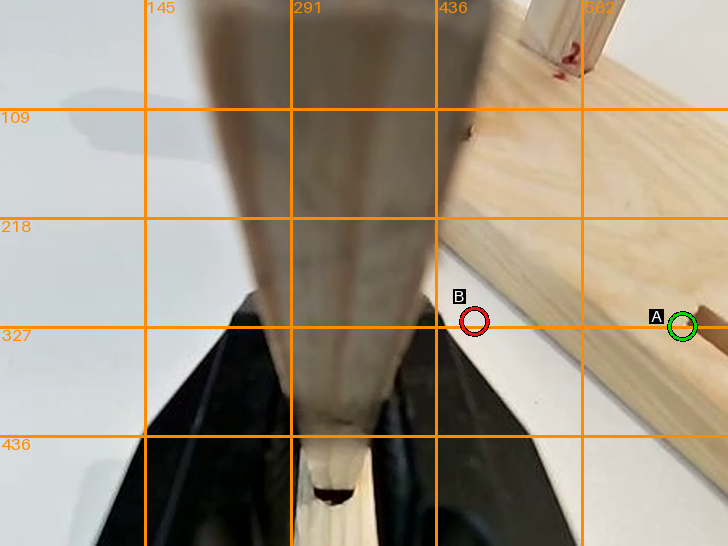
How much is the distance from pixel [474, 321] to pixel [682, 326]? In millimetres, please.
roughly 63 mm

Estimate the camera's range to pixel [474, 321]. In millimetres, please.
roughly 179 mm

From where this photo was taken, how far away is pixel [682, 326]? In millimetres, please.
roughly 158 mm

